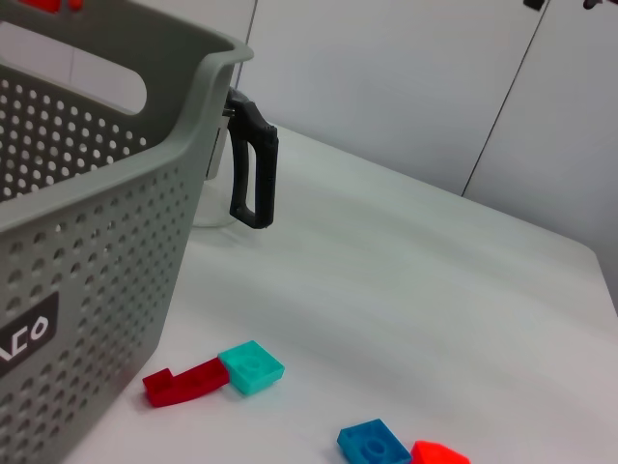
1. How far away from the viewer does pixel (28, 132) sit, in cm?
37.7 centimeters
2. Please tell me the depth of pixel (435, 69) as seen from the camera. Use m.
0.830 meters
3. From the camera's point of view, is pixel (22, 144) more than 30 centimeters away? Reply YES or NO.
YES
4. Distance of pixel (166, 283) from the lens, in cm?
32.5 centimeters
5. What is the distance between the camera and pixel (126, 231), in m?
0.245 meters
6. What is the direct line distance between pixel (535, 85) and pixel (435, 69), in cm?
13.4 centimeters
